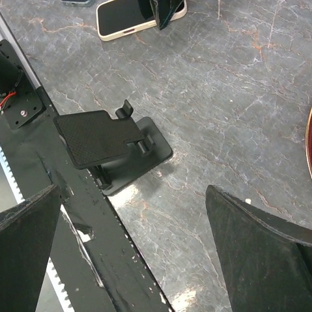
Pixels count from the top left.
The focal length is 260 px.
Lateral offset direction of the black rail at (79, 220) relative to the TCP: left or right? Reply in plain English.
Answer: Left, that's it.
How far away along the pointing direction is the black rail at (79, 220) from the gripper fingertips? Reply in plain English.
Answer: Around 8.6 centimetres to go.
